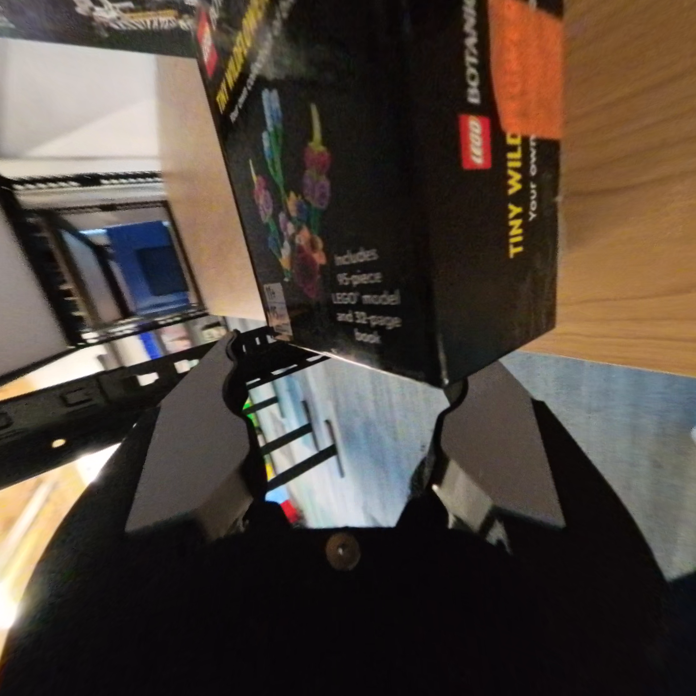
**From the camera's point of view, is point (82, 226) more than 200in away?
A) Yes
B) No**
B)

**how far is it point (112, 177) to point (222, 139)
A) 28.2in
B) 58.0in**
B)

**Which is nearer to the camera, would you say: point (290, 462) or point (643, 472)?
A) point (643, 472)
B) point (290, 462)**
A)

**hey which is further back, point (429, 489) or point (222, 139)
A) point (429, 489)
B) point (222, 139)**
B)

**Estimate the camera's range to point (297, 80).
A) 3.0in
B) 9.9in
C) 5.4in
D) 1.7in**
A)

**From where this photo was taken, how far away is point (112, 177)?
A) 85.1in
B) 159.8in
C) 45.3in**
C)

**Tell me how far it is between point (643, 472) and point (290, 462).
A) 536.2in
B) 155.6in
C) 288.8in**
B)

